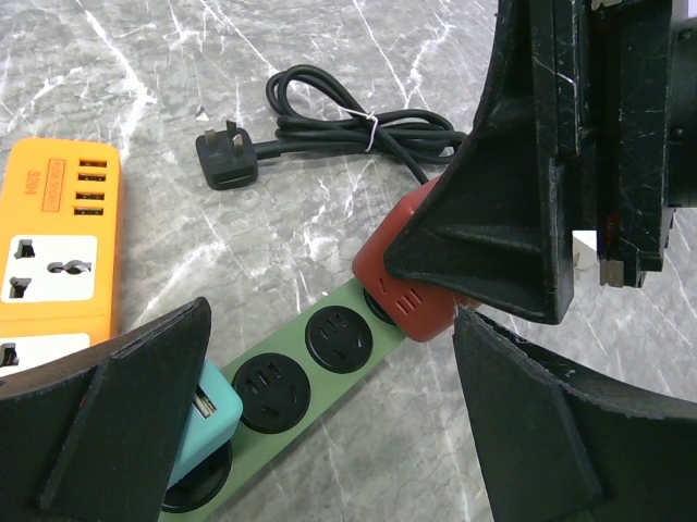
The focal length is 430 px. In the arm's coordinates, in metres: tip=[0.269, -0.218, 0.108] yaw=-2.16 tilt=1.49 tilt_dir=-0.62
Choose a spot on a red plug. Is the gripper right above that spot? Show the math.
Red plug: at (422, 309)
Where the gripper would land: (285, 378)
Offset right in the picture ≈ 0.052 m
Offset up in the picture ≈ 0.025 m
Picture right, in the arm's axes = (cos(yaw), sin(yaw)) = (cos(-2.16), sin(-2.16)) = (-0.556, -0.831)
Picture up, in the arm's axes = (-sin(yaw), cos(yaw)) = (0.831, -0.556)
Move = offset right × picture right + offset up × picture up = 0.052 × (-0.556, -0.831) + 0.025 × (0.831, -0.556) = (-0.008, -0.057) m
Goal = tip + move = (0.269, -0.218) + (-0.008, -0.057) = (0.261, -0.275) m
Distance to move = √((-0.008)² + (-0.057)²) = 0.058 m
Lined up (within 0.02 m)? 0.058 ≥ 0.02, so no
